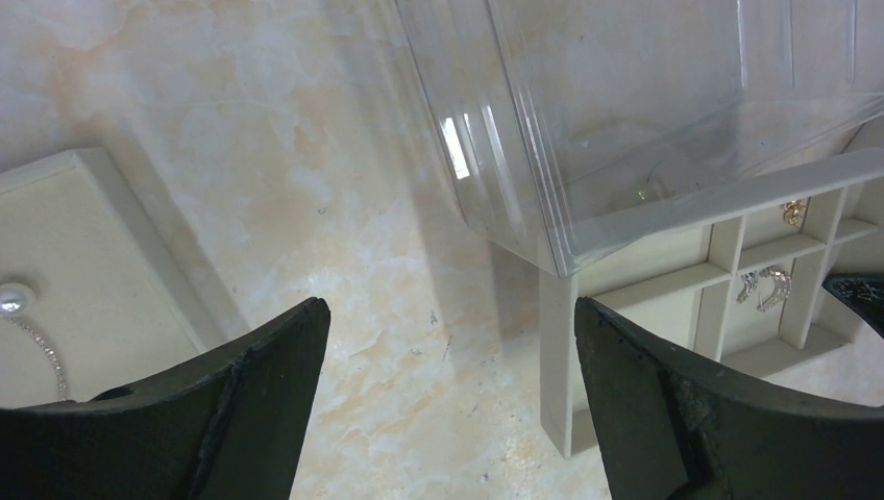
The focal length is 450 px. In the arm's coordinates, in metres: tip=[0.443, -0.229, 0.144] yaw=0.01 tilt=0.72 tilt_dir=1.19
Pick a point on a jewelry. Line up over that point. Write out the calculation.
Jewelry: at (793, 218)
Spot straight below the gripper: (382, 239)
Error right in the image: about 0.235 m
Error up in the image: about 0.013 m
Image right, in the arm's axes = (cos(yaw), sin(yaw)) = (cos(0.01), sin(0.01)) = (1.000, 0.010)
Image up, in the arm's axes = (-sin(yaw), cos(yaw)) = (-0.010, 1.000)
Move = error right * image right + error up * image up = 0.235 * (1.000, 0.010) + 0.013 * (-0.010, 1.000) = (0.235, 0.015) m
Target = tip + move = (0.443, -0.229) + (0.235, 0.015) = (0.678, -0.214) m
Length of the move = sqrt(0.235^2 + 0.015^2) = 0.235 m
Lined up before the move (within 0.02 m)? 0.235 >= 0.02, so no
